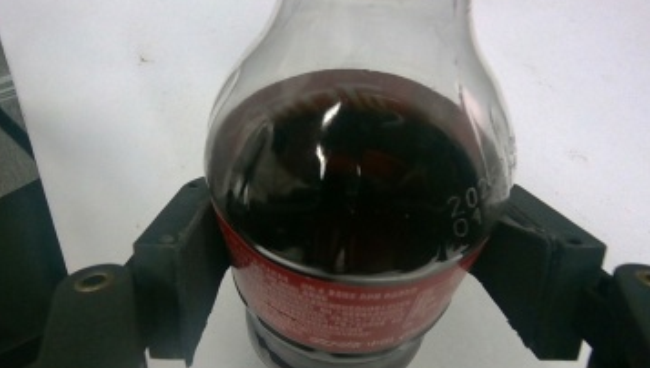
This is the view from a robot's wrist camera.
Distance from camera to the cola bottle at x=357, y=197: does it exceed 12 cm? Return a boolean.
False
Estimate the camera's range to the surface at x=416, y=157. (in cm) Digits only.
7.2
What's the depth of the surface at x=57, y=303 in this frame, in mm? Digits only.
63
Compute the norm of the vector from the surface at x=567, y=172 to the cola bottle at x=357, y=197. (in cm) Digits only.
20.6
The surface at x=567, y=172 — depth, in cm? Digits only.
22.9
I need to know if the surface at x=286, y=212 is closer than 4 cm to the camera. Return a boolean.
False
